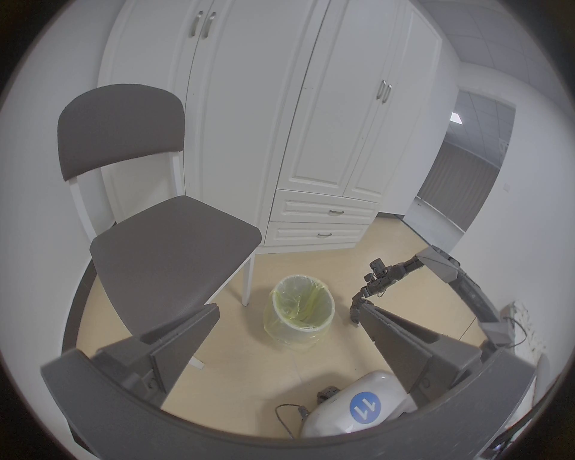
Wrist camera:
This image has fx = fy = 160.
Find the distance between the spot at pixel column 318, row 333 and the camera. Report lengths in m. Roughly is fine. About 0.44 metres
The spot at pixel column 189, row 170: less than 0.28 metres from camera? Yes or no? No
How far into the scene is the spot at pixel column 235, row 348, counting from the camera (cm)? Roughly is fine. About 51 centimetres
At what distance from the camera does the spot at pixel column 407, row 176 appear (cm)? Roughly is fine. About 169 centimetres
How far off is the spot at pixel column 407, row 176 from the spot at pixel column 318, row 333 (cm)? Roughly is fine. About 223 centimetres
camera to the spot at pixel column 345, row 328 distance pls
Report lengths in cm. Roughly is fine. About 68 centimetres
